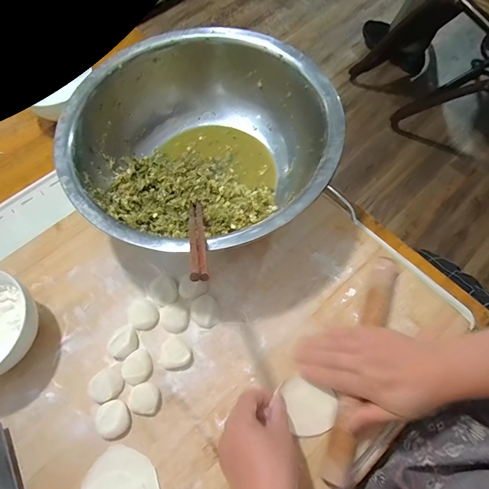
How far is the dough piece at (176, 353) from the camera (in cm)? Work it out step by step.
Edge pixels: (174, 336), (174, 370)
Actual span ≈ 4.2 cm
Apparent span = 370 − 336 = 34 px
Focal length ≈ 330 px
Depth = focal length × actual span ÷ apparent span = 330 × 4.2 ÷ 34 = 40.8 cm
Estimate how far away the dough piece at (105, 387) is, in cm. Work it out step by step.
Edge pixels: (88, 392), (122, 378)
Actual span ≈ 4.4 cm
Apparent span = √((122 − 88)² + (392 − 378)²) = 37 px
Depth = focal length × actual span ÷ apparent span = 330 × 4.4 ÷ 37 = 39.2 cm
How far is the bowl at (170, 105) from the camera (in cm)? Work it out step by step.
Edge pixels: (54, 136), (345, 136)
Actual span ≈ 40.0 cm
Apparent span = 345 − 54 = 291 px
Depth = focal length × actual span ÷ apparent span = 330 × 40.0 ÷ 291 = 45.4 cm
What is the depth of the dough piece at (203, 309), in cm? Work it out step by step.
Edge pixels: (205, 294), (205, 328)
Actual span ≈ 4.4 cm
Apparent span = 328 − 294 = 34 px
Depth = focal length × actual span ÷ apparent span = 330 × 4.4 ÷ 34 = 42.7 cm
